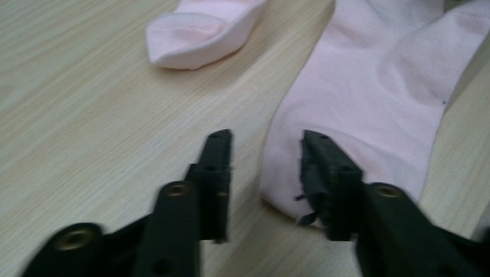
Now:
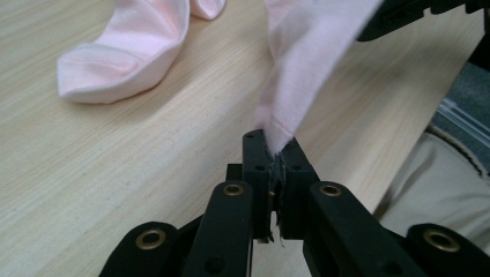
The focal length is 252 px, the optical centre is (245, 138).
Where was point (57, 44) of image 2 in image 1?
[138, 19]
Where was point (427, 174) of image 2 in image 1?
out of view
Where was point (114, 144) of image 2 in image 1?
[205, 108]
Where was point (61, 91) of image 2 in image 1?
[152, 58]
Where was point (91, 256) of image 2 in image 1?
hidden
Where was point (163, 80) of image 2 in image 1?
[244, 44]
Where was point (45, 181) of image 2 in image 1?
[145, 145]
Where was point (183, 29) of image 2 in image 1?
out of view
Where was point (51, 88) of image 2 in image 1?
[139, 59]
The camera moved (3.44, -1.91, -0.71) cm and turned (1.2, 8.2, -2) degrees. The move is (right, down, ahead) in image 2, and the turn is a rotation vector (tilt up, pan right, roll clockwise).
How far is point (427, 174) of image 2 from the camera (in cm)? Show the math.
In image 1: out of view, so can't triangulate
Depth ≈ 20.1 cm
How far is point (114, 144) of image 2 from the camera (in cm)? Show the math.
In image 1: (205, 108)
Lens distortion: small
With the camera's turn undone = (205, 108) rotated by (-1.2, -8.2, 2) degrees = (168, 110)
Disparity in x = 168 - 114 = 54 px
Pixels from centre = 168 - 245 = -77 px
Depth = (focal length · move right - pixels from centre · move ahead) / disparity = (252 · 3.44 - (-77) · (-0.71)) / 54 = (866.88 - 54.67) / 54 = 812.21 / 54 = 15.0 cm
